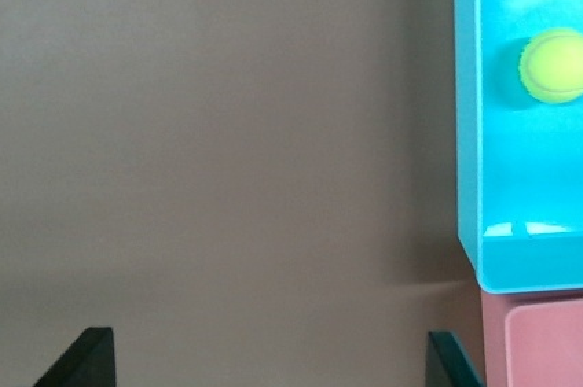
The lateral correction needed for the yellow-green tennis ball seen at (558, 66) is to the right.
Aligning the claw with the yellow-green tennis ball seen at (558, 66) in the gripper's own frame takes 22 centimetres to the right and 10 centimetres up.
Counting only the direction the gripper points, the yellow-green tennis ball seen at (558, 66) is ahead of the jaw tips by 29 centimetres.
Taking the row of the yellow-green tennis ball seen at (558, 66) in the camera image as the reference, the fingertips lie below it.
